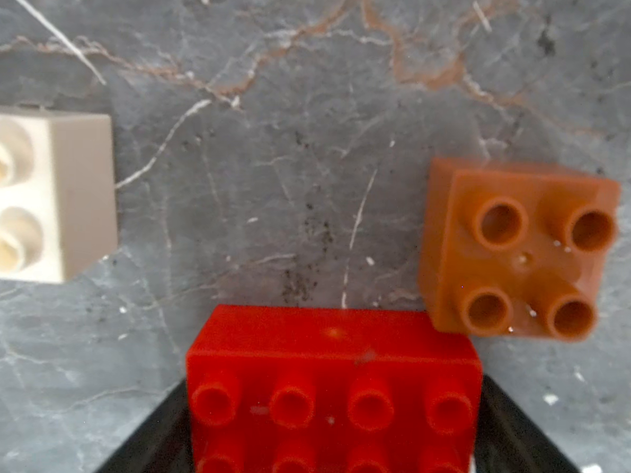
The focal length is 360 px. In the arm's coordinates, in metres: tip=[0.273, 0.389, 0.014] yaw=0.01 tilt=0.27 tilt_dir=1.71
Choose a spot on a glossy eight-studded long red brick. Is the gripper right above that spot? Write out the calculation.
Glossy eight-studded long red brick: pixel (332, 411)
Spot straight below the gripper: (346, 390)
Offset right in the image: about -0.002 m
Offset up in the image: about 0.008 m (as if seen from straight overhead; perspective puts the point's pixel below the landing spot)
Image right, in the arm's axes = (cos(yaw), sin(yaw)) = (cos(0.01), sin(0.01)) = (1.000, 0.010)
Image up, in the arm's axes = (-sin(yaw), cos(yaw)) = (-0.010, 1.000)
Move = offset right * image right + offset up * image up = -0.002 * (1.000, 0.010) + 0.008 * (-0.010, 1.000) = (-0.002, 0.008) m
Target = tip + move = (0.273, 0.389) + (-0.002, 0.008) = (0.271, 0.397) m
Distance to move = sqrt((-0.002)^2 + 0.008^2) = 0.008 m
Lined up (within 0.02 m)? 0.008 < 0.02, so yes
